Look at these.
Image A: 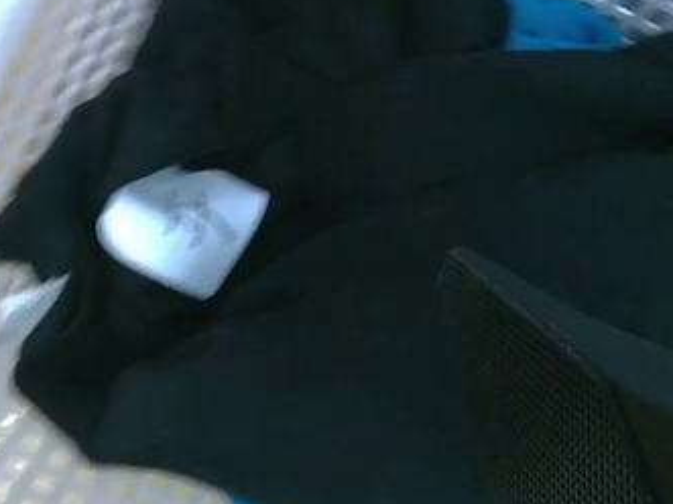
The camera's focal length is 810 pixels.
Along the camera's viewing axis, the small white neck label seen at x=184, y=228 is 24.9 centimetres out.
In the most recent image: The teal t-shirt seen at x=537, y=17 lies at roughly 28.3 centimetres from the camera.
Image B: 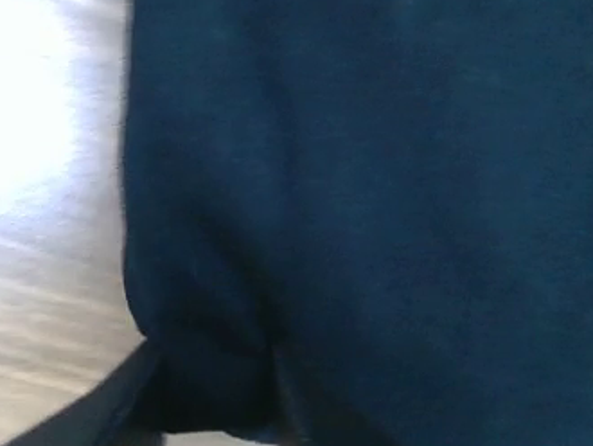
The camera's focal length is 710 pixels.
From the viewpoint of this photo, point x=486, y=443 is 16.5 centimetres away.
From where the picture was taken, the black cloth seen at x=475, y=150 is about 14.1 centimetres away.
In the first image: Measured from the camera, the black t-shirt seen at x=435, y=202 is 23.0 centimetres away.
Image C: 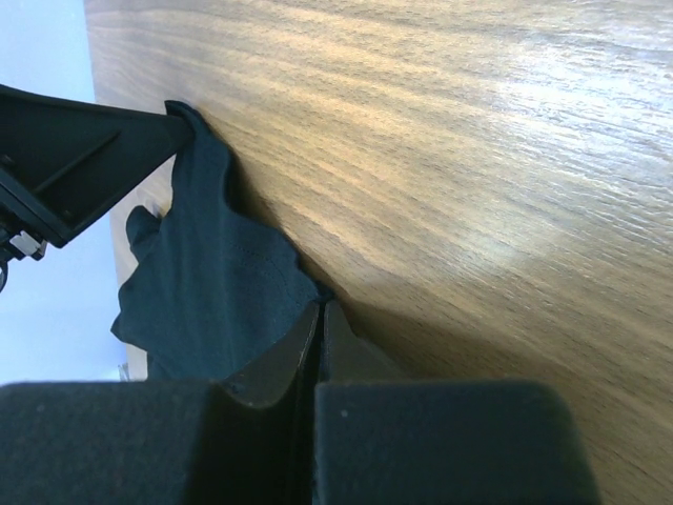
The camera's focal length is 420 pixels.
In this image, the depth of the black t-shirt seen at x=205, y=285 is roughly 22.9 centimetres.
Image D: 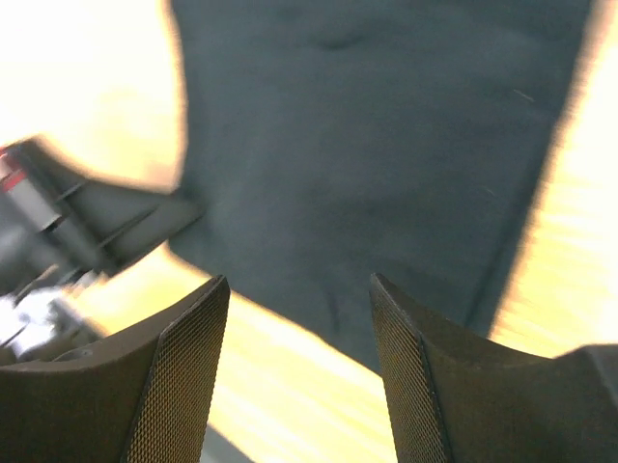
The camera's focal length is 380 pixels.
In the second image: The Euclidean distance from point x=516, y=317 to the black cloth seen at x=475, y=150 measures 3.9 centimetres.
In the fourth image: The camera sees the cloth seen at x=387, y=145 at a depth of 20.0 centimetres.
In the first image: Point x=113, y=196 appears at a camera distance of 24.1 centimetres.
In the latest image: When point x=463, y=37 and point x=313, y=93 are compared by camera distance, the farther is point x=313, y=93.
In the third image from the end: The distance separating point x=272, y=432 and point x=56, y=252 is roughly 6.3 centimetres.
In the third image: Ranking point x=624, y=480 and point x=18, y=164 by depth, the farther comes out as point x=18, y=164.
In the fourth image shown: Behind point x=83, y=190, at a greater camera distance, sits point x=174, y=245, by 8.6 centimetres.
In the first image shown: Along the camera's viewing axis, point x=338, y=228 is 23.5 centimetres out.
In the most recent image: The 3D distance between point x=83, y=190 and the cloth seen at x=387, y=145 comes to 19.1 centimetres.
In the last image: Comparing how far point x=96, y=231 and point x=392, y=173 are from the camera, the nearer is point x=392, y=173.
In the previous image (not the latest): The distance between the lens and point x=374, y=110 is 11.4 centimetres.
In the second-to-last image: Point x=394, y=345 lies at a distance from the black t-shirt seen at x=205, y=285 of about 13.6 centimetres.
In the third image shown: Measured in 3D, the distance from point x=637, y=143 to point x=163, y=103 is 24.2 centimetres.
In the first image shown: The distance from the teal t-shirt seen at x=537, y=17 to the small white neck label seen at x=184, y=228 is 14.4 centimetres.
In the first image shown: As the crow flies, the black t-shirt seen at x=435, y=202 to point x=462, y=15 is 6.0 centimetres.
